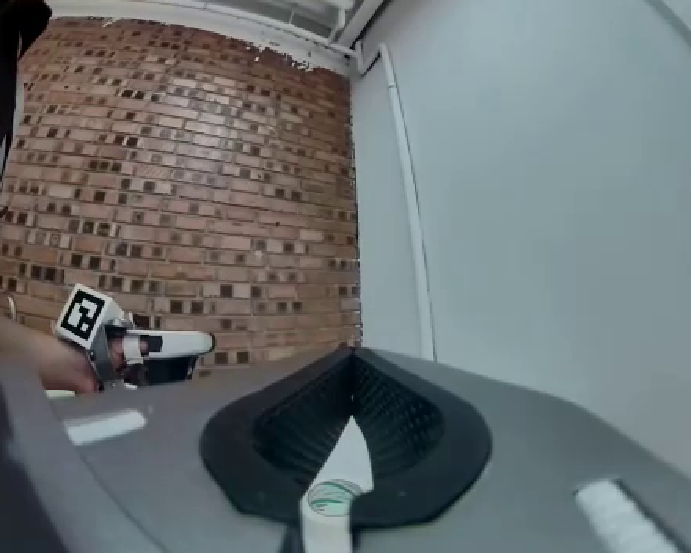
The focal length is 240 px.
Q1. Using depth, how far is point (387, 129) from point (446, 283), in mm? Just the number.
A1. 727

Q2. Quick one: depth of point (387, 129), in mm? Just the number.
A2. 915

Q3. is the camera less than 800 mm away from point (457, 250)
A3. Yep

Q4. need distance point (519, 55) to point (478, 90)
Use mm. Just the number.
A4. 161

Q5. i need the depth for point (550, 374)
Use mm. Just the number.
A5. 418

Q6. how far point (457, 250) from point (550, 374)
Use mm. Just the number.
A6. 397

